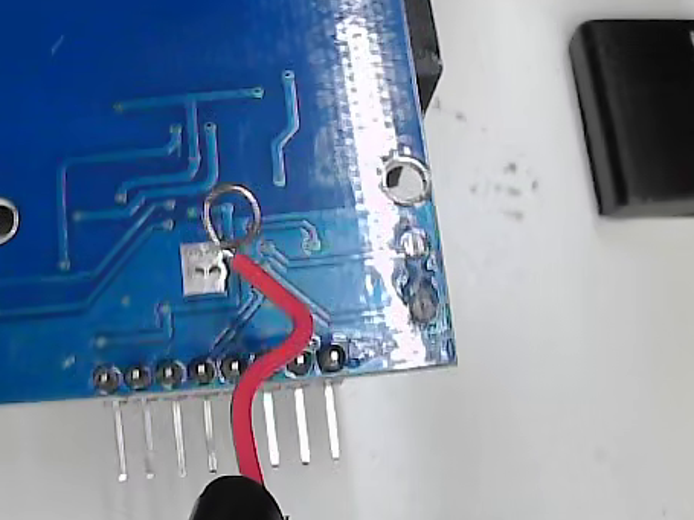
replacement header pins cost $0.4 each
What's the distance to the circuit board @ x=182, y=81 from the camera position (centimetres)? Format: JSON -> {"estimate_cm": 18}
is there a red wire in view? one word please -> yes
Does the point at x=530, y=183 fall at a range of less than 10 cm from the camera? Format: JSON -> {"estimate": false}
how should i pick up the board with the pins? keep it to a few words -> by its edges, avoiding the pins
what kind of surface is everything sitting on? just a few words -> a plain whitish surface
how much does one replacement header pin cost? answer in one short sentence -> each replacement header pin costs $0.4.
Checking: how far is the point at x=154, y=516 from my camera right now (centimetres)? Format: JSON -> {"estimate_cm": 23}
